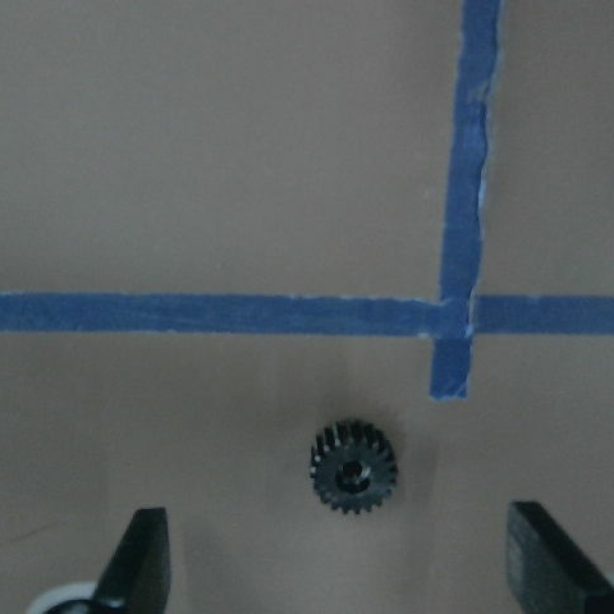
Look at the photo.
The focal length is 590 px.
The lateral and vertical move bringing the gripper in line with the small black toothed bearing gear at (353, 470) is 5 millimeters right and 17 millimeters up.
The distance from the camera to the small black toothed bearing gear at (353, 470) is 151 millimeters.
